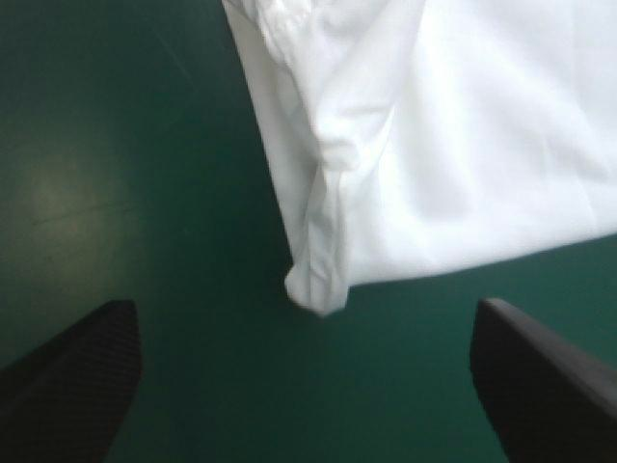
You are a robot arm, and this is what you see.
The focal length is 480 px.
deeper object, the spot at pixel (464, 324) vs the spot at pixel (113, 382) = the spot at pixel (464, 324)
